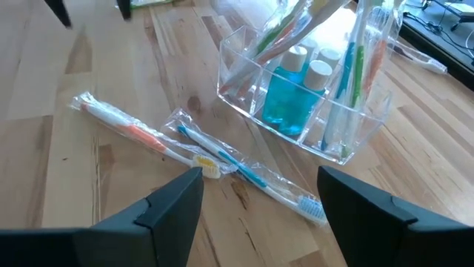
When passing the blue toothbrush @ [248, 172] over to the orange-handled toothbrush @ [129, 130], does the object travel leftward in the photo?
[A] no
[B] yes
[B]
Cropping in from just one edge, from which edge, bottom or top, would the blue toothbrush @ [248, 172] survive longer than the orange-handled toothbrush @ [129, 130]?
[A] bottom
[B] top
[B]
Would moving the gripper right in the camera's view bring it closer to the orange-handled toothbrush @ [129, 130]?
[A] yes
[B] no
[B]
